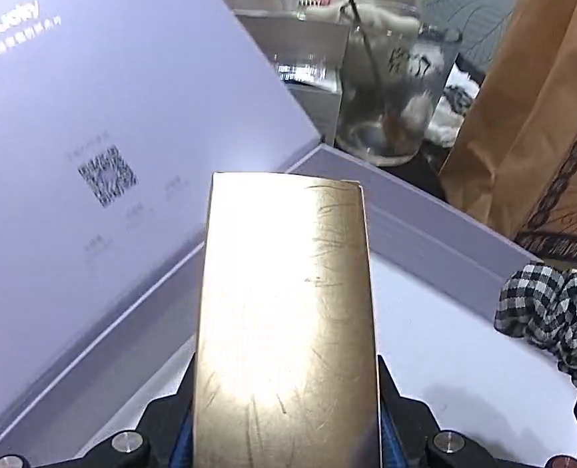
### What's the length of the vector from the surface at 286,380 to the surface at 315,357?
~0.9 cm

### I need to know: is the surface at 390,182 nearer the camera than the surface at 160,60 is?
No

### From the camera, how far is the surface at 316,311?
~9.6 cm

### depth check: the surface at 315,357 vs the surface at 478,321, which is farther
The surface at 478,321

